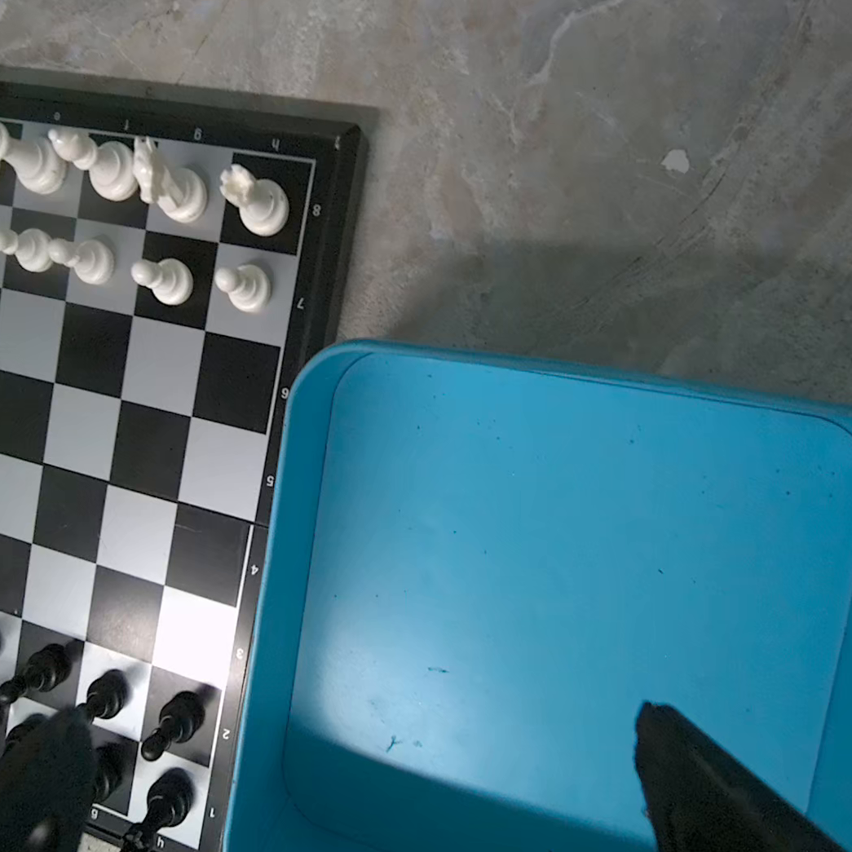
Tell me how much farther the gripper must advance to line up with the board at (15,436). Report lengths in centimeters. Moving straight along its axis, the tool tip reaches the level of the board at (15,436) after 14.4 centimeters.
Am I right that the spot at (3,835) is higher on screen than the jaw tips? No.
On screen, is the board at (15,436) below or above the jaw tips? The board at (15,436) appears above the jaw tips in the image.
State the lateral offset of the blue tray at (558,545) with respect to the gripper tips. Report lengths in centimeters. The lateral offset of the blue tray at (558,545) from the gripper fingertips is 7.3 centimeters to the right.
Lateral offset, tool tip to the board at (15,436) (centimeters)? Measured sideways from the fingers, the position of the board at (15,436) is 14.4 centimeters to the left.
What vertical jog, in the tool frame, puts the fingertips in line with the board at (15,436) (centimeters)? The up/down move of the end effector in its own frame that lines it up with the board at (15,436) is 2.1 centimeters down.
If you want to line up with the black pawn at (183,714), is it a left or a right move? With respect to the fingers, the black pawn at (183,714) is located on the left.
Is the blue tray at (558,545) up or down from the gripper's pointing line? In the tool frame, the vertical direction toward the blue tray at (558,545) is down.
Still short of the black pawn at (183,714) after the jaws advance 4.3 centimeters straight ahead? yes
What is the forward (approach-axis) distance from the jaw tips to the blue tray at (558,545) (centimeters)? In the pointing direction, the distance still to close between the jaws and the blue tray at (558,545) is 9.7 centimeters.
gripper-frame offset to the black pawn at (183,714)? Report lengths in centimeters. The hand-frame displacement from the fingertips to the black pawn at (183,714) is 6.7 centimeters to the left, 10.3 centimeters down and 8.2 centimeters forward.
